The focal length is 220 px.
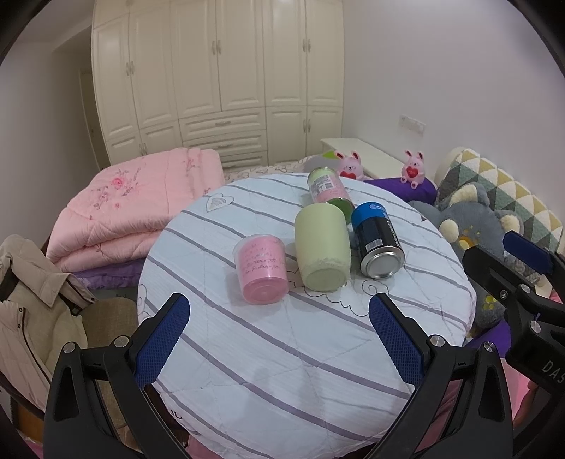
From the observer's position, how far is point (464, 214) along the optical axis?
23.89 inches

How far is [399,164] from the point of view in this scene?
1.32m

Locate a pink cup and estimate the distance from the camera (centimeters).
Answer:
[260,270], 24.0 centimeters

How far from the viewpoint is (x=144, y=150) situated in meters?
1.67

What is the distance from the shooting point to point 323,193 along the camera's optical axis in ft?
1.19

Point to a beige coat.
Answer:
[32,304]

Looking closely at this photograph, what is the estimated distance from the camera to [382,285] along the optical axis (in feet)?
0.91

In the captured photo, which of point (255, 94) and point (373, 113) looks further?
point (255, 94)

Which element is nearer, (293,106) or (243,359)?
(243,359)

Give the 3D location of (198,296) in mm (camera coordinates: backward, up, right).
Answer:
(-271, -85, -107)

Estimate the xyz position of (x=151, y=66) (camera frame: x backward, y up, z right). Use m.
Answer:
(-1.221, 1.434, -1.092)

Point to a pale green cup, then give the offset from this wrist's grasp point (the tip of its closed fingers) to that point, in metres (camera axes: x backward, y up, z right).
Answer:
(322, 247), offset (-0.124, 0.017, 0.053)

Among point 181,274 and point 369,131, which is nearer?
point 181,274

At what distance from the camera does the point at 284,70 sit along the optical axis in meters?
1.57

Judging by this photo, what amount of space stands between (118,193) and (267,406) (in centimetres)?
111.3

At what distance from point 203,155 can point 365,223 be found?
135.6 cm

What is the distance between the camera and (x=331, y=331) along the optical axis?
228mm

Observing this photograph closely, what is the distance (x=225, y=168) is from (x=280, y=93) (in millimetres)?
893

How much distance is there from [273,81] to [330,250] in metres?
1.95

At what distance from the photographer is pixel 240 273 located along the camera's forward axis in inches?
9.98

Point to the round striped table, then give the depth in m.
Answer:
(283, 353), 0.209 m

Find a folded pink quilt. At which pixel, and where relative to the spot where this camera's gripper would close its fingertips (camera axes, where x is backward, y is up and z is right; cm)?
[134,208], offset (-62.2, 13.3, -58.7)
